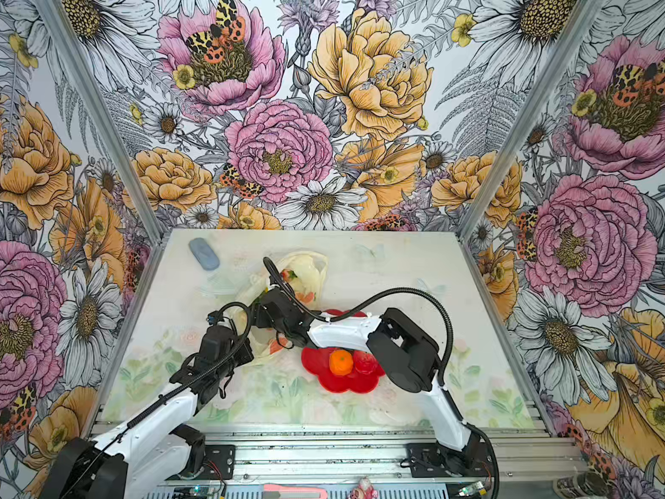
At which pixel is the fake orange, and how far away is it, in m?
(341, 362), 0.866 m
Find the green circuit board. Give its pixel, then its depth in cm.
(194, 492), 71.8 cm
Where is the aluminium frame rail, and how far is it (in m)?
(281, 451), 0.790 m
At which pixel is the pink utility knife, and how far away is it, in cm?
(273, 494), 71.5 cm
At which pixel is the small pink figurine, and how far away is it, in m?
(359, 496), 0.690 m
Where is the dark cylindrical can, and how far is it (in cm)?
(589, 482), 64.1 cm
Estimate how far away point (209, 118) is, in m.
0.94
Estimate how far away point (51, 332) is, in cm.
74.3
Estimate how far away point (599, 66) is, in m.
0.72
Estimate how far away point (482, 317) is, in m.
1.03
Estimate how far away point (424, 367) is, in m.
0.55
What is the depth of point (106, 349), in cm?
95.8
